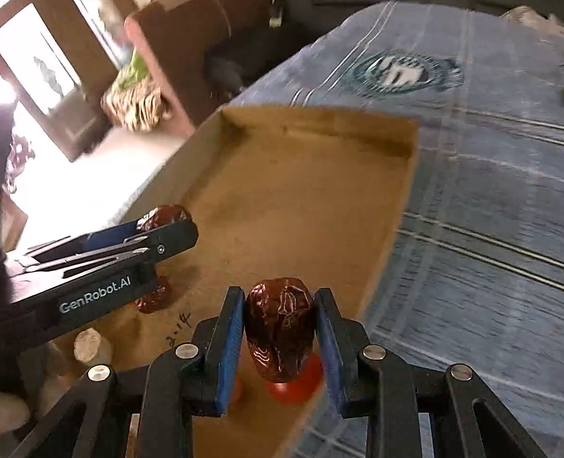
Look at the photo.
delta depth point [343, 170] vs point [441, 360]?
about 9.4 centimeters
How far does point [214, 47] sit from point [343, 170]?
about 139.8 centimeters
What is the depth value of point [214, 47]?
about 125.3 centimeters
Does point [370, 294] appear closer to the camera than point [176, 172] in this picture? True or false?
true
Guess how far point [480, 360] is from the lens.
about 12.5 centimeters
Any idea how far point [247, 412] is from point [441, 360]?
about 11.3 centimeters
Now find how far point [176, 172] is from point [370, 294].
about 20.9 centimeters
